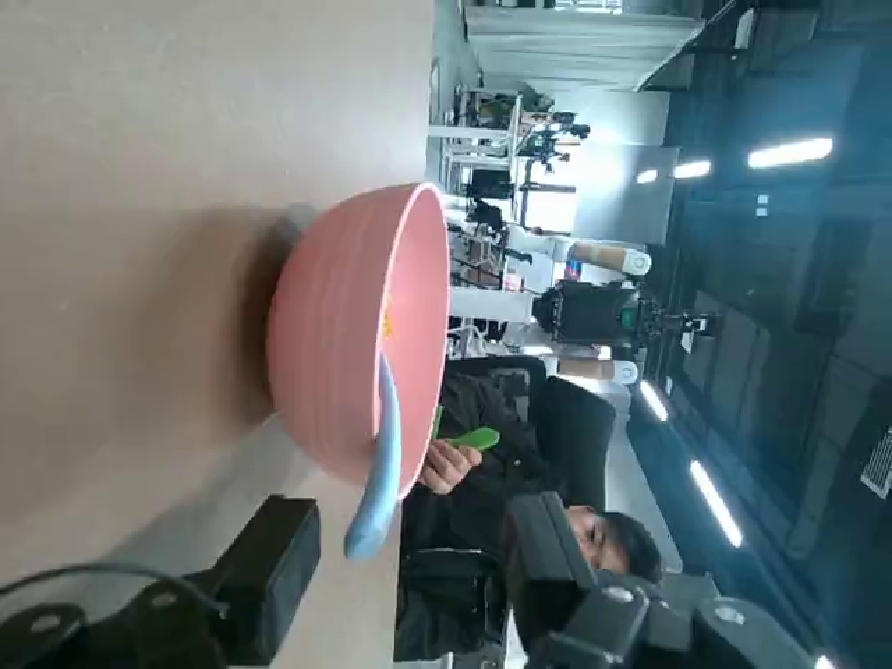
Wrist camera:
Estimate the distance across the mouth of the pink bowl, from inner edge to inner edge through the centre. Around 12.9 cm
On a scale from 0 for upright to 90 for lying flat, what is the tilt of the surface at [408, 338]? Around 17°
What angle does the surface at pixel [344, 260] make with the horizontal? Around 68°
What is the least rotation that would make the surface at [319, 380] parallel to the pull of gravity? Around 21°
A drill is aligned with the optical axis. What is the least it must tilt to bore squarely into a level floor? Around 83°
